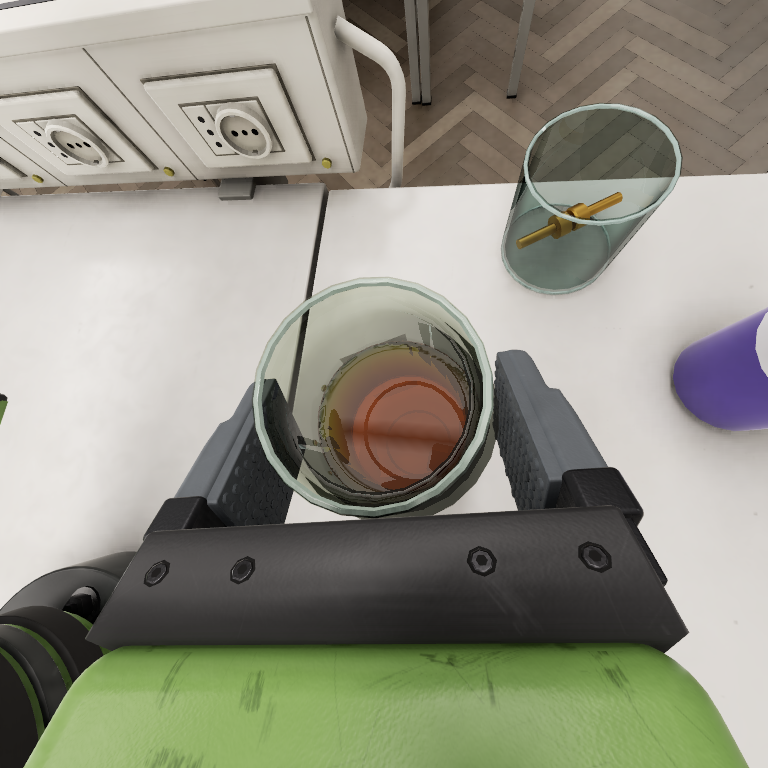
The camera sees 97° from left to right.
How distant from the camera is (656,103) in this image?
1297 mm

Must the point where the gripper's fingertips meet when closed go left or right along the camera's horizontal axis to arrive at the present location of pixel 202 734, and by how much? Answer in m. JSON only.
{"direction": "left", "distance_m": 0.026}

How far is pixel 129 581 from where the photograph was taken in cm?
6.4

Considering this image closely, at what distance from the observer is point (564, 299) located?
285mm

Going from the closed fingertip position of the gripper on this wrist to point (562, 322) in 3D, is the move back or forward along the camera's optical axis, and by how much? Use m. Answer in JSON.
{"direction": "forward", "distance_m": 0.149}

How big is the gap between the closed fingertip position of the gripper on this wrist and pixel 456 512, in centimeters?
16.9

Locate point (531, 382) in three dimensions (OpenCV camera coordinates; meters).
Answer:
(0.043, 0.000, 0.098)

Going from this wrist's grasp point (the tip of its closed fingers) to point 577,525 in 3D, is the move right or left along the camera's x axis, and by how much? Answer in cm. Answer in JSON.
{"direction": "right", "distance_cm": 3.1}

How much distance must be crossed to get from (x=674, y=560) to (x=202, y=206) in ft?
1.753

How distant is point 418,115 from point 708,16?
1.190 metres

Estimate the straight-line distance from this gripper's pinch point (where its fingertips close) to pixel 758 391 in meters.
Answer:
0.218

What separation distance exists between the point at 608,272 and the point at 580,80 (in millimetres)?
1702

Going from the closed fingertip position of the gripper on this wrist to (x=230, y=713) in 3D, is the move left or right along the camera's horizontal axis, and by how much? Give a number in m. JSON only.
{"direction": "left", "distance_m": 0.023}

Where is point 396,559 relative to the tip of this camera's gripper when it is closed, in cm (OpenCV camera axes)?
(0.0, 2.3, -7.2)

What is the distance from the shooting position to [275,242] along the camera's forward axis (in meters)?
0.347

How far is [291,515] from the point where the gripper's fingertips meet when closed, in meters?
0.200

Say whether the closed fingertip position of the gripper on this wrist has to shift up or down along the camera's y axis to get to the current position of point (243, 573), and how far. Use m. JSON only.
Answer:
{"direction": "down", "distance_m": 0.027}

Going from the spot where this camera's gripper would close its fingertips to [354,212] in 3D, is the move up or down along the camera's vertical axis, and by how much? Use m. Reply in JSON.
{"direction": "up", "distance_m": 0.181}

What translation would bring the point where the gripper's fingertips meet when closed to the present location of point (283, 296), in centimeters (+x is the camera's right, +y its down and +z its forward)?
(-10.1, -9.4, 20.0)

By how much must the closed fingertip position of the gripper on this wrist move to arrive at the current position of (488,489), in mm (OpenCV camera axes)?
(79, 75, 131)
